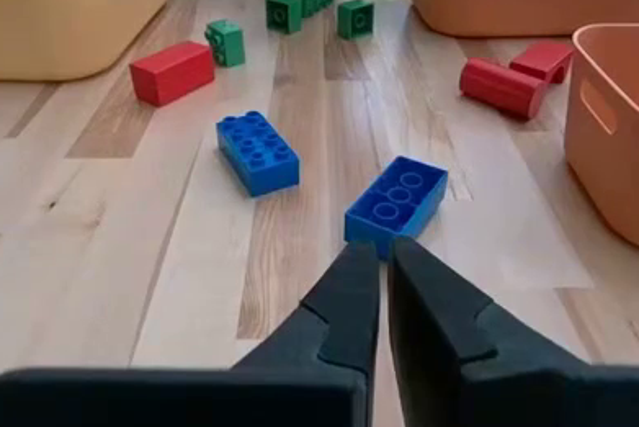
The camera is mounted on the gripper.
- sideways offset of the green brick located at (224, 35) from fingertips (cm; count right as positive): -9.7
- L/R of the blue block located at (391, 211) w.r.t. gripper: right
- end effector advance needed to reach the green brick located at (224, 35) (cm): 37.2
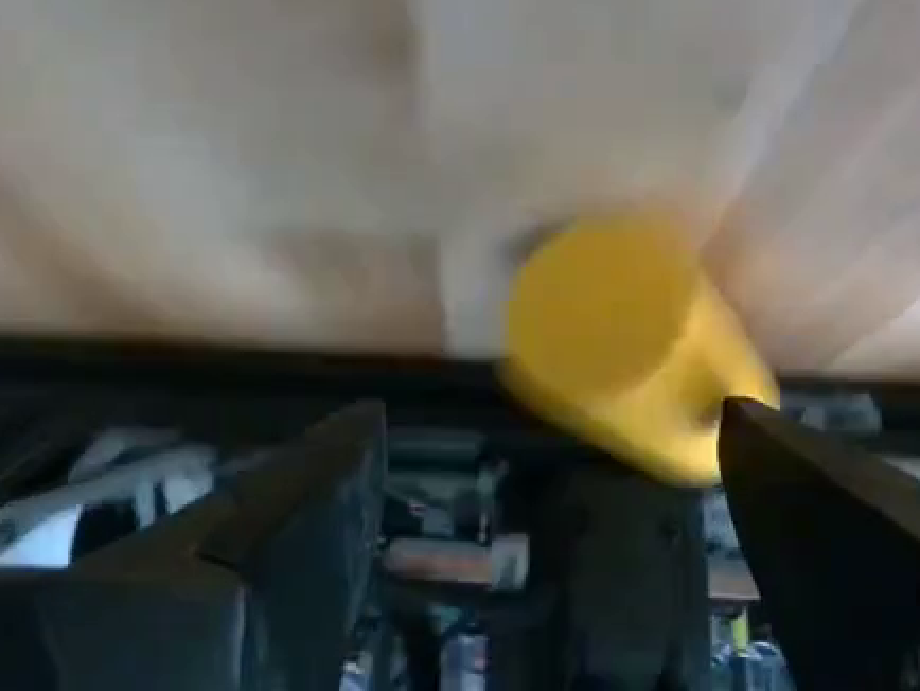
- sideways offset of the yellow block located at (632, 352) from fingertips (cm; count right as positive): +1.2
